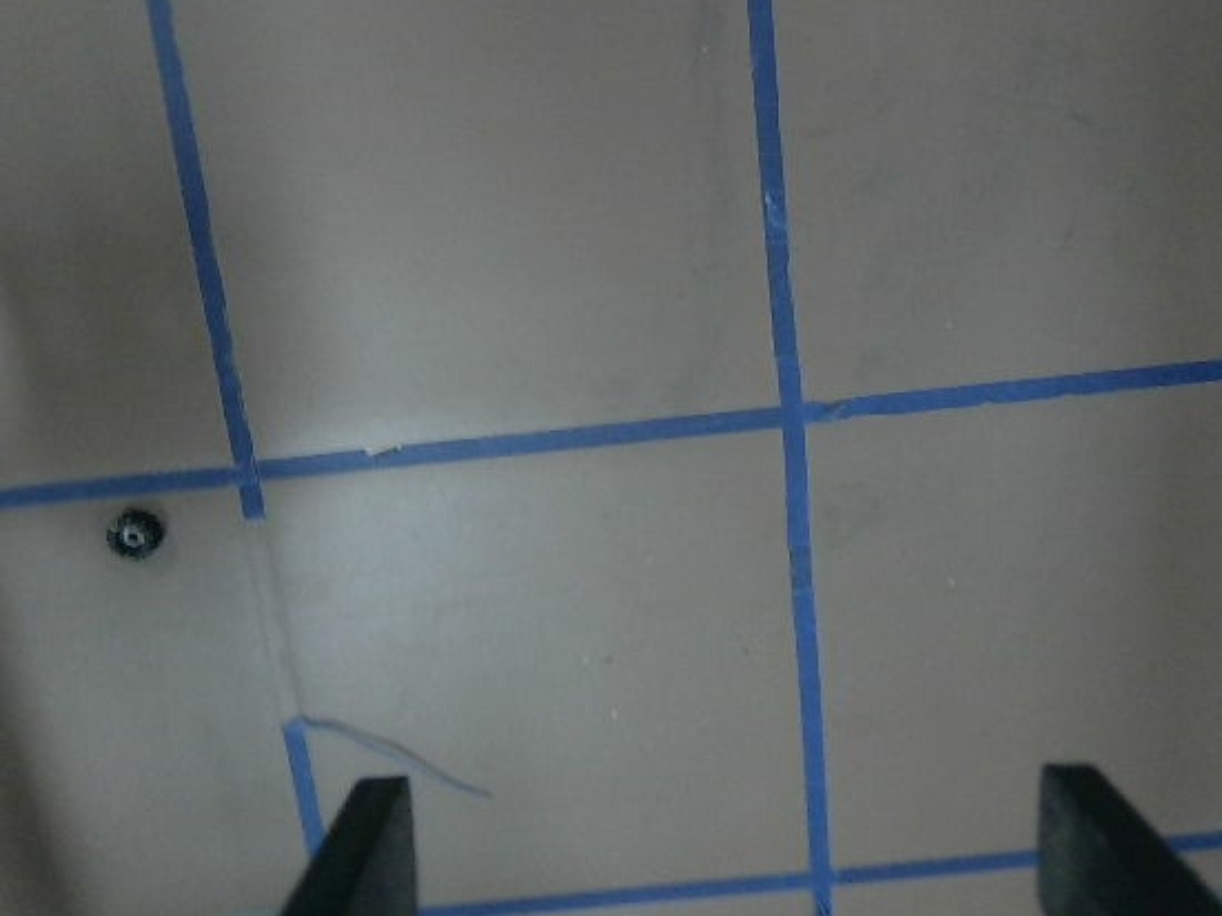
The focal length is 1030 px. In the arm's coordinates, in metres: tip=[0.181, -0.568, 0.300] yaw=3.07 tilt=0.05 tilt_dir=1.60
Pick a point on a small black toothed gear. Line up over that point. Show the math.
Small black toothed gear: pixel (138, 531)
Where the gripper would land: (667, 439)
Gap right in the image ≈ -0.238 m
Gap up in the image ≈ -0.035 m
Image right, in the arm's axes = (cos(yaw), sin(yaw)) = (cos(3.07), sin(3.07)) = (-0.997, 0.072)
Image up, in the arm's axes = (-sin(yaw), cos(yaw)) = (-0.072, -0.997)
Move = gap right × image right + gap up × image up = -0.238 × (-0.997, 0.072) + (-0.035) × (-0.072, -0.997) = (0.240, 0.018) m
Target = tip + move = (0.181, -0.568) + (0.240, 0.018) = (0.421, -0.550) m
Length of the move = √(0.240² + 0.018²) = 0.241 m
Already lined up (within 0.02 m)? 0.241 ≥ 0.02, so no
